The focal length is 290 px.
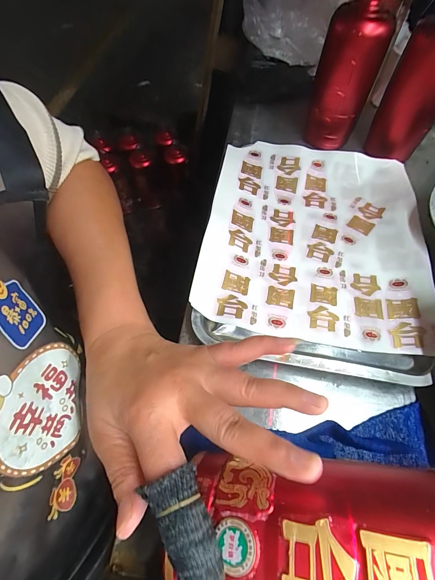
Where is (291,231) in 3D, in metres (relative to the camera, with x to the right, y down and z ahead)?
(0.101, -0.077, 0.384)

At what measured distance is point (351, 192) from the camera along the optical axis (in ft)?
1.368

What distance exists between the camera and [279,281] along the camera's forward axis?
340 mm

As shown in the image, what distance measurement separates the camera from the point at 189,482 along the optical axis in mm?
144

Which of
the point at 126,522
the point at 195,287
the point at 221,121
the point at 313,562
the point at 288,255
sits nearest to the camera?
the point at 313,562

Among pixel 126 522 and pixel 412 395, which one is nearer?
pixel 126 522

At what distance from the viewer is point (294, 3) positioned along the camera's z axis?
0.580 m

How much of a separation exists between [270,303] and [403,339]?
145 mm

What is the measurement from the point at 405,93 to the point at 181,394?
0.508 metres

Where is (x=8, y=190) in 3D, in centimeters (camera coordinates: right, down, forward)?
(-14.1, -6.7, 20.4)

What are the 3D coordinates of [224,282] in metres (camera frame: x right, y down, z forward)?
(0.010, -0.008, 0.328)

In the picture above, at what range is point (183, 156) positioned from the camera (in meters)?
0.869

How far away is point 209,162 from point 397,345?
732 millimetres

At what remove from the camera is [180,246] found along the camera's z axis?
97.4cm

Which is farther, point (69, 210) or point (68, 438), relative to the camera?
point (69, 210)

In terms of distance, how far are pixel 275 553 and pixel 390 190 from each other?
43.9 centimetres

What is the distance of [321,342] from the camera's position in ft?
0.977

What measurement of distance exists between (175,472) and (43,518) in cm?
12.6

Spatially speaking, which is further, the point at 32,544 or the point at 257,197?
the point at 257,197

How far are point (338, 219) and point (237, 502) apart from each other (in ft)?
1.179

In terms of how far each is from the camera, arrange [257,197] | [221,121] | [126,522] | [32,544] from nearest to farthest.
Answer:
[126,522] → [32,544] → [257,197] → [221,121]

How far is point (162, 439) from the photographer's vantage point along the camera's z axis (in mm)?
155

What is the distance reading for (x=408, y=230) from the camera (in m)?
0.363
